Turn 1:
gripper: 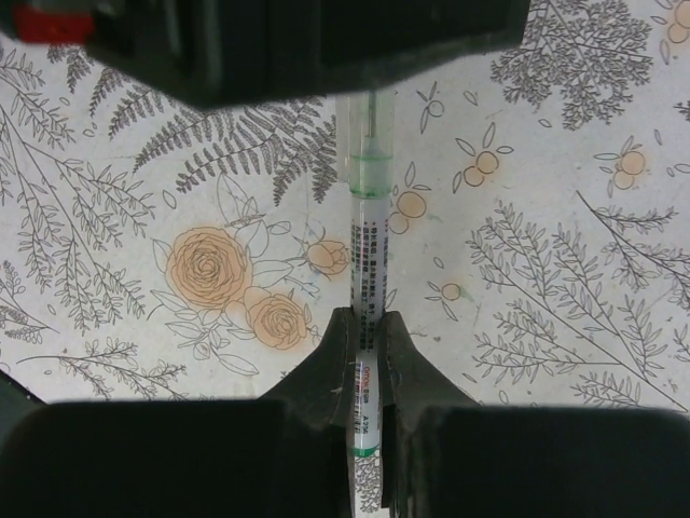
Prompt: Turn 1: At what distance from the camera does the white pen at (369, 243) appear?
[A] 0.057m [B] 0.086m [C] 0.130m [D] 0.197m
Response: C

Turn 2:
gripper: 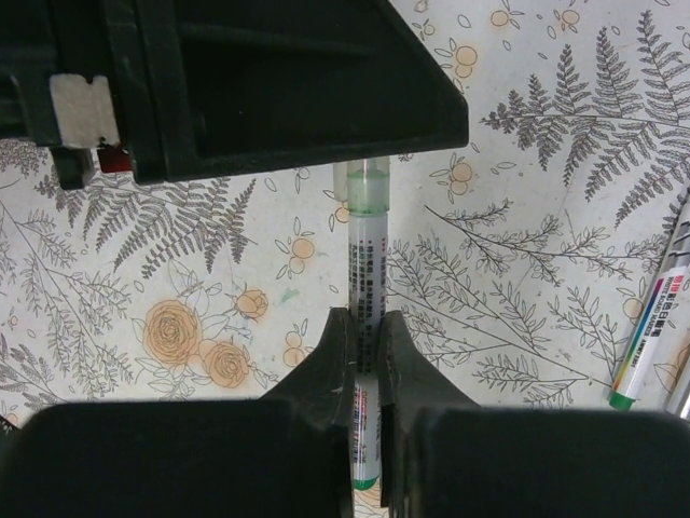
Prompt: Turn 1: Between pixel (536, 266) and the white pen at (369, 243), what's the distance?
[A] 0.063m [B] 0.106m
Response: B

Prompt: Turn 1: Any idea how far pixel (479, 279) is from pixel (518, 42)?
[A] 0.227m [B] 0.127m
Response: B

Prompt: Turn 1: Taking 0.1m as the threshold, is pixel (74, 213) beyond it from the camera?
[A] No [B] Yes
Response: B

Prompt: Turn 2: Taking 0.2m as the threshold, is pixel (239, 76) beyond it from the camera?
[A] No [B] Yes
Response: A

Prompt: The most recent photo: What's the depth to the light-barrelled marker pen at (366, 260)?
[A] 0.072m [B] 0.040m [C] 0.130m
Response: C

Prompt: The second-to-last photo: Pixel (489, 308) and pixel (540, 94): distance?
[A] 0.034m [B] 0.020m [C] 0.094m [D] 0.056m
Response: C

